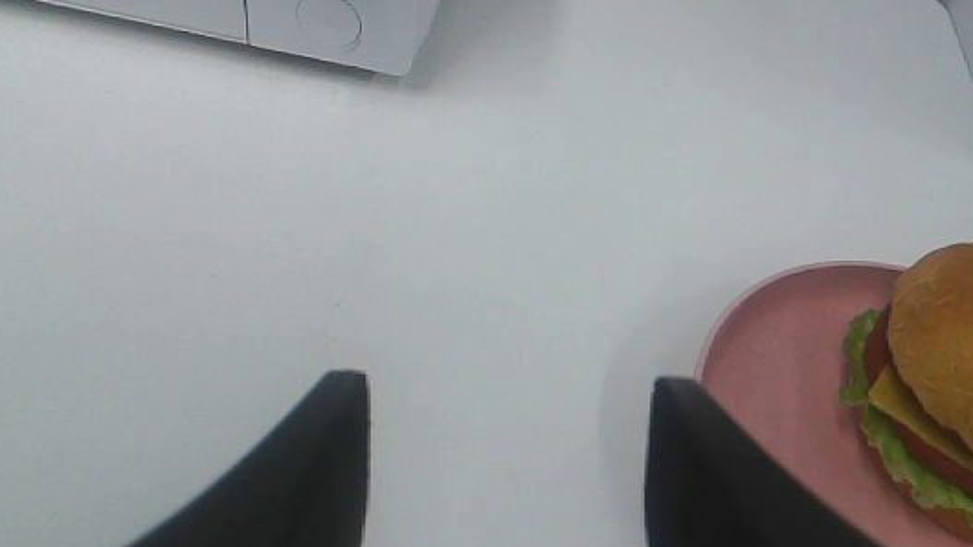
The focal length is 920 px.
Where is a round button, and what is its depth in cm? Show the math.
Position in the image: (329, 21)
Edges: (298, 21), (360, 21)
Size in pixels = 360 - 298 = 62 px
Physical size ≈ 3.5 cm
Distance from the camera = focal length · physical size / size in pixels = 920 · 3.5 / 62 = 51.9 cm
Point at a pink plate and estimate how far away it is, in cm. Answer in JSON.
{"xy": [770, 366], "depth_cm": 42.6}
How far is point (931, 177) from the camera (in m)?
0.522
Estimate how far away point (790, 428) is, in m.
0.405
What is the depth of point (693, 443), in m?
0.112
